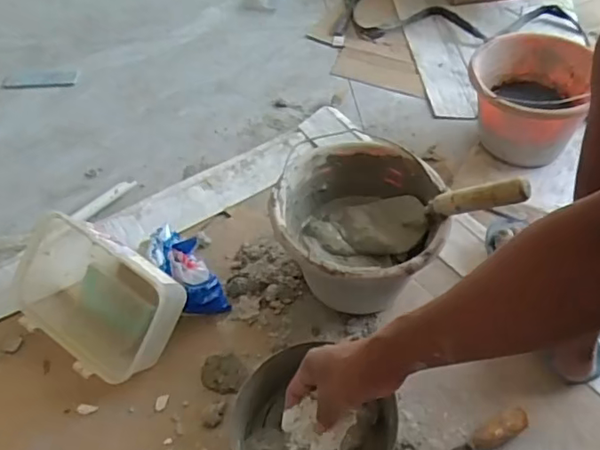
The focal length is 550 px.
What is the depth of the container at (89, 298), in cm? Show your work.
Opposite edges: (21, 258), (167, 343)
Real size ≈ 22.9 cm
Size in the image = √((167 − 21)² + (343 − 258)²) = 169 px
Depth = focal length × real size ÷ size in the image = 550 × 22.9 ÷ 169 = 74.5 cm
